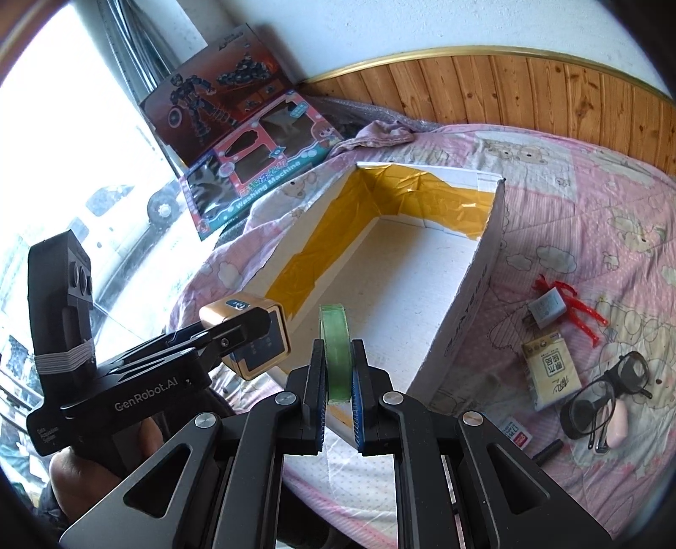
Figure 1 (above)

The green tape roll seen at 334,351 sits 4.2 inches from the camera.
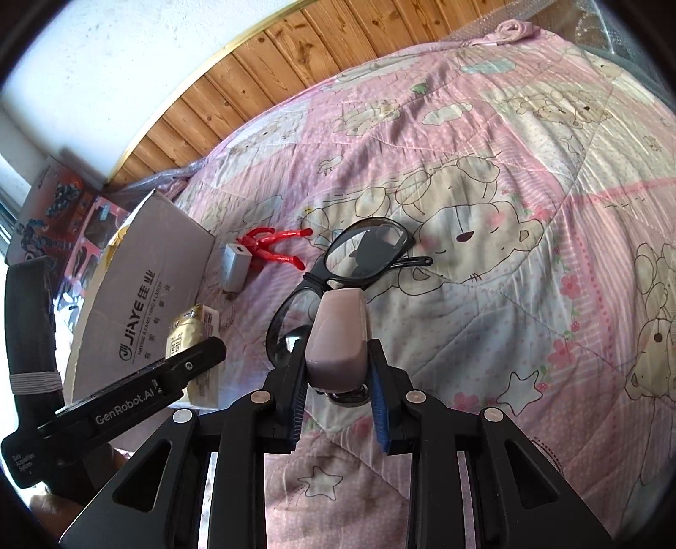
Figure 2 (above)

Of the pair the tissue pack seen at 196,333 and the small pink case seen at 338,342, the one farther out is the tissue pack.
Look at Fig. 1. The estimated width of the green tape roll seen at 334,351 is 0.4 inches.
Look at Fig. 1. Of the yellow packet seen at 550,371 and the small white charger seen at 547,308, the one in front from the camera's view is the yellow packet.
